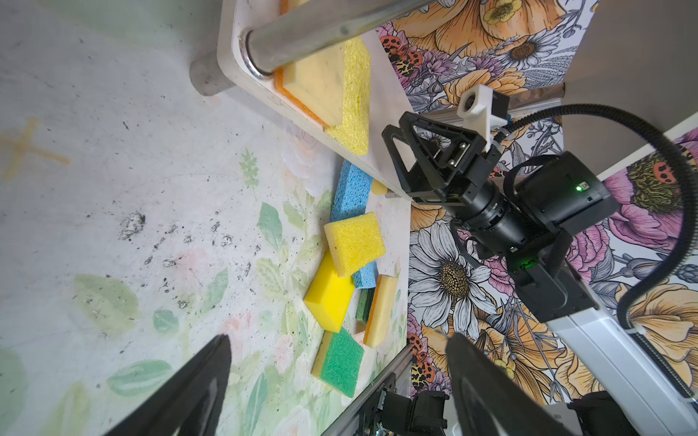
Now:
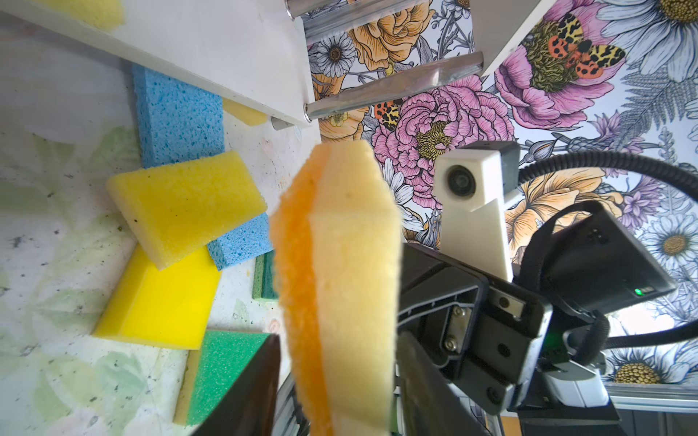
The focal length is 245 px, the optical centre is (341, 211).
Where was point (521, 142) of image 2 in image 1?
[618, 254]
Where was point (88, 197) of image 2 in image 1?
[313, 224]
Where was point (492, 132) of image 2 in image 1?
[585, 239]
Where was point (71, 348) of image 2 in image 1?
[293, 299]
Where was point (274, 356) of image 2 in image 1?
on the gripper
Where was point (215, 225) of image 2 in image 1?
[362, 256]
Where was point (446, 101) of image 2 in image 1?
hidden
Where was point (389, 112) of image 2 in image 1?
hidden
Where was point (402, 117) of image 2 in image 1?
hidden
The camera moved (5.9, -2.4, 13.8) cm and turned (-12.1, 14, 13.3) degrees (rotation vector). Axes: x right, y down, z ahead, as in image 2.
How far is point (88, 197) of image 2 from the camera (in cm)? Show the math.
In image 1: (313, 224)
Lens distortion: small
Corrected for the turn = (313, 224) rotated by (12.1, -14, -13.3) degrees = (247, 185)
Shift in x = 247 - 88 = 159 px
Pixels from centre = 247 - 341 = -94 px
Depth = (focal length * move right - pixels from centre * move ahead) / shift = (245 * 5.9 - (-94) * 13.8) / 159 = (1445.5 - (-1297.2)) / 159 = 2742.7 / 159 = 17.2 cm
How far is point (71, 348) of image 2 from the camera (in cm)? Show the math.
In image 1: (293, 299)
Lens distortion: small, but non-square pixels can throw off triangulation
Depth: about 15.6 cm
